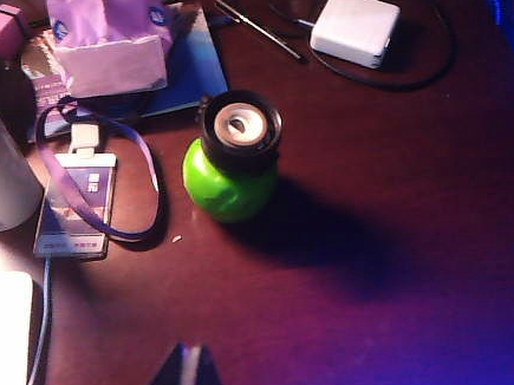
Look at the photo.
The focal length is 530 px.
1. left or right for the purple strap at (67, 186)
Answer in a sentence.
To grasp the purple strap at (67, 186), the jaws have to slide left.
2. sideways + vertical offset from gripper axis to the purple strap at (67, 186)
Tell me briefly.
You'd move 155 millimetres left and 199 millimetres down.
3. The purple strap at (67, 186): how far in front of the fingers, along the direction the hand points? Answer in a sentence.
Counting only the direction the gripper points, the purple strap at (67, 186) is ahead of the jaw tips by 348 millimetres.
